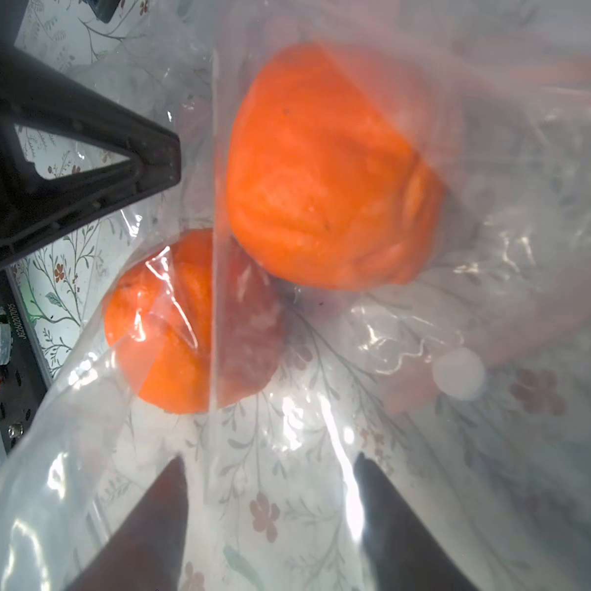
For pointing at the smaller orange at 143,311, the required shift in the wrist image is up.
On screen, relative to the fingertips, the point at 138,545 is lower.
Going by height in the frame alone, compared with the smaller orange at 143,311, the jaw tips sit lower.
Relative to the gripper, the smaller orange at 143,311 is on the left.
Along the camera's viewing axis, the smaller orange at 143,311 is 13.0 cm out.
